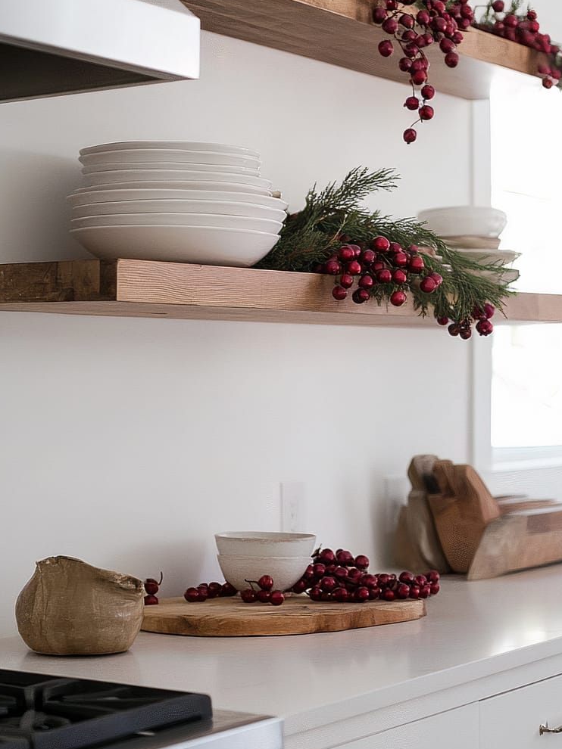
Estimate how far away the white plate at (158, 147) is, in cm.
174.9
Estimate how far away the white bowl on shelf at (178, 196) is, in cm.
174.4
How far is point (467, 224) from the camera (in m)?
2.363
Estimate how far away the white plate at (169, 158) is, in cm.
174.5
